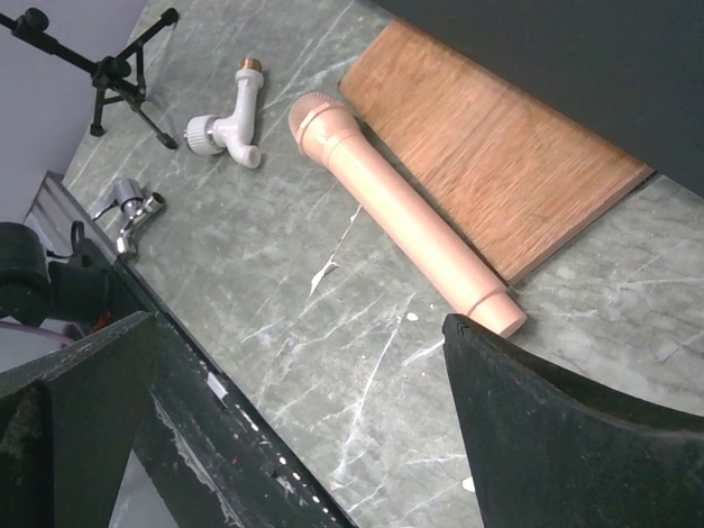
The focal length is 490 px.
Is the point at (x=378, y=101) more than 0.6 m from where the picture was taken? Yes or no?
no

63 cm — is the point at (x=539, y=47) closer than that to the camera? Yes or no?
yes

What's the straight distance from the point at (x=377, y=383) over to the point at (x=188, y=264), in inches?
approx. 9.6 in

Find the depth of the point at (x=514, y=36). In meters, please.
approx. 0.268 m

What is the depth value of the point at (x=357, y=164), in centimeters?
approx. 34.1 cm

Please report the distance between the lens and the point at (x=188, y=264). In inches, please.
approx. 18.7 in

